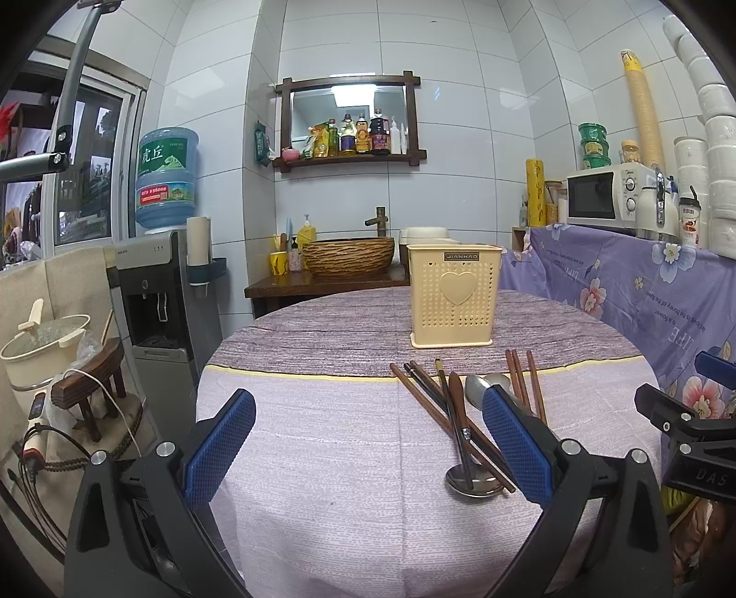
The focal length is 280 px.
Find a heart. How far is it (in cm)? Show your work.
Position in the image: (453, 297)
Edges: (445, 298), (468, 271)
Apparent span = sqrt((468 - 445)^2 + (298 - 271)^2) = 35 px
Actual span: about 5.2 cm
Depth = focal length * actual span / apparent span = 280 * 5.2 / 35 = 41.6 cm
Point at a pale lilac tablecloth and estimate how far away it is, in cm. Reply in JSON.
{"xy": [322, 460], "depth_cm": 21.4}
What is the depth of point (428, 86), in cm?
116.6
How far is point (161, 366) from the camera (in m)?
0.83
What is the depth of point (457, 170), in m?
1.31
